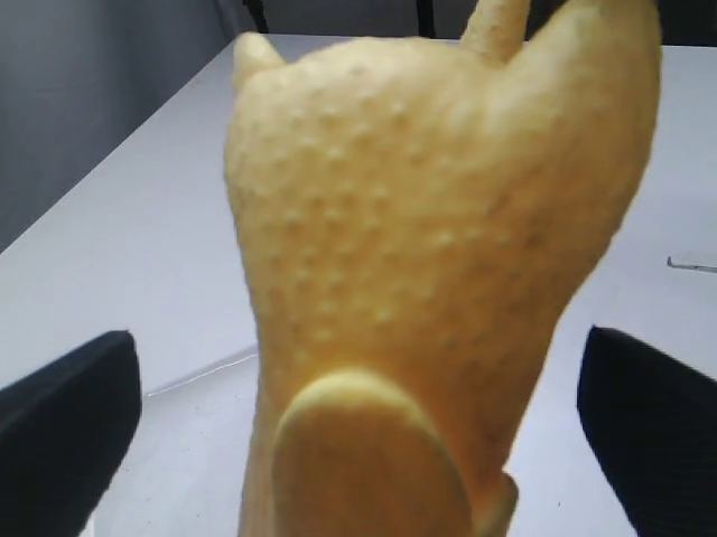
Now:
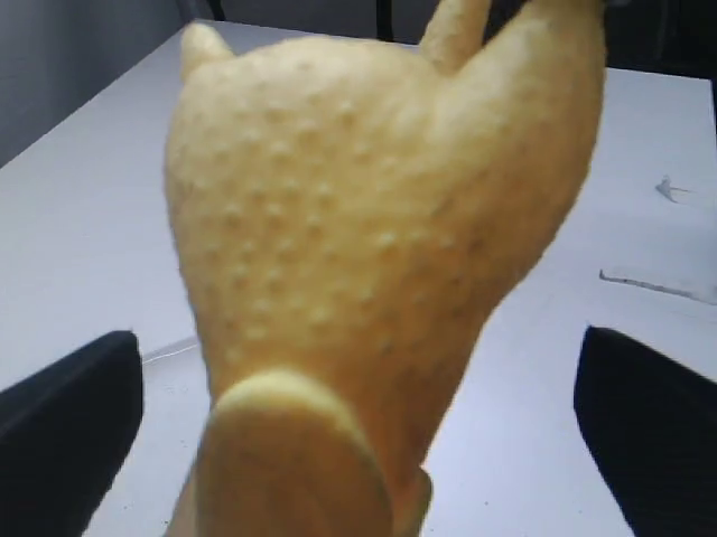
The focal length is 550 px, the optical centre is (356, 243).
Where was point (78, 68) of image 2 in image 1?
[135, 90]
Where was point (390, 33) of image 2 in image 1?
[432, 29]
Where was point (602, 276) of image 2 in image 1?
[670, 264]
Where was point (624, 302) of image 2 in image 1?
[697, 289]
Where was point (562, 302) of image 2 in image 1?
[630, 292]
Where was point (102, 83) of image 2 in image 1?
[157, 103]
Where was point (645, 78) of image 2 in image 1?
[706, 53]
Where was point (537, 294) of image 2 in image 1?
[601, 286]
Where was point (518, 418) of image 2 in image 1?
hidden
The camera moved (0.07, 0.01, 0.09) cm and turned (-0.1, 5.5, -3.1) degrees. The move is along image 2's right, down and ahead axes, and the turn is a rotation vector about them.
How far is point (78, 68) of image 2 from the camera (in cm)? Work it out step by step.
Same point in image 1: (135, 90)
Lens distortion: small
With the camera's turn undone = (135, 90) rotated by (0.1, -5.5, 3.1) degrees = (80, 68)
Shift in x = 80 − 78 = 2 px, too small to triangulate
Estimated depth ≈ 75.2 cm
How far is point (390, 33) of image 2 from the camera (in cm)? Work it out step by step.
Same point in image 1: (432, 29)
Lens distortion: small
With the camera's turn undone = (432, 29) rotated by (0.1, -5.5, 3.1) degrees = (390, 33)
Shift in x = 390 − 390 = 0 px, too small to triangulate
Estimated depth ≈ 109.2 cm
